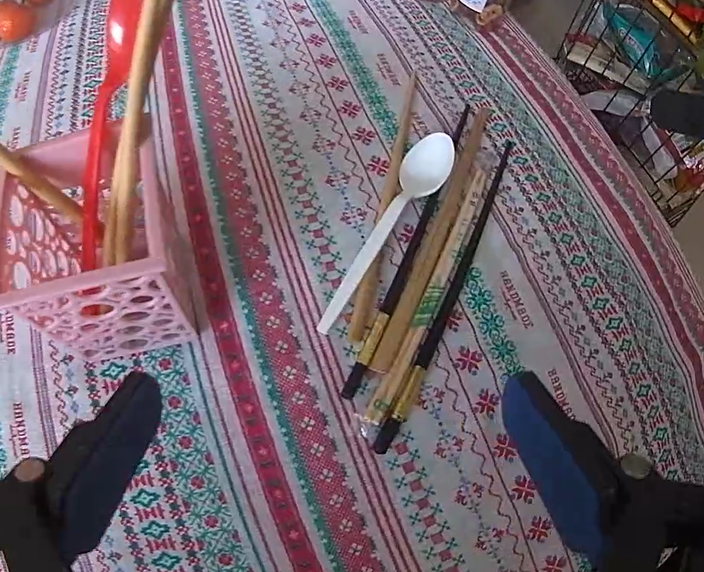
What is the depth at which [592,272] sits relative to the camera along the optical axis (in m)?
0.29

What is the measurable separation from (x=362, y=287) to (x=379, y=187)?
7.6cm

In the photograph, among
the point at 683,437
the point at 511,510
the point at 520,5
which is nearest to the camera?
the point at 511,510

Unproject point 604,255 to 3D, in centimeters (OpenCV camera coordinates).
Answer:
(19.3, -2.0, 29.4)

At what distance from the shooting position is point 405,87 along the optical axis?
33.1 centimetres

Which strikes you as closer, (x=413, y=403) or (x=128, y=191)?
(x=128, y=191)

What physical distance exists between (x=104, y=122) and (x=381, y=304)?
174mm

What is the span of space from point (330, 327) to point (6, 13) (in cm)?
42.7

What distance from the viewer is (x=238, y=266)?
24.8cm

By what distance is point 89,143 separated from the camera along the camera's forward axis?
0.499 ft

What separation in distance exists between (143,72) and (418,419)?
0.699 feet

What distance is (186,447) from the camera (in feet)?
0.67

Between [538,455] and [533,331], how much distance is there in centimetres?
19.3

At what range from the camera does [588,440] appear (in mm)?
77

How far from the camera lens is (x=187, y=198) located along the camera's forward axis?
0.853 ft

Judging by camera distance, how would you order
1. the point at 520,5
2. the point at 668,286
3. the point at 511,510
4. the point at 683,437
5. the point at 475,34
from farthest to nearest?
1. the point at 520,5
2. the point at 475,34
3. the point at 668,286
4. the point at 683,437
5. the point at 511,510

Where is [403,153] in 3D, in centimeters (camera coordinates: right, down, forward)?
(3.8, -9.4, 30.0)

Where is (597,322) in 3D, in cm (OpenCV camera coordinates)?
(17.2, 2.8, 27.0)

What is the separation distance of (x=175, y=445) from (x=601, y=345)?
0.27 metres

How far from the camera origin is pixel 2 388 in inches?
7.54

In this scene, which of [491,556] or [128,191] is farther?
[491,556]

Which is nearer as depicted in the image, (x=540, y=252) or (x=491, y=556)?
(x=491, y=556)

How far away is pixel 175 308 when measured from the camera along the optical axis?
18.1cm
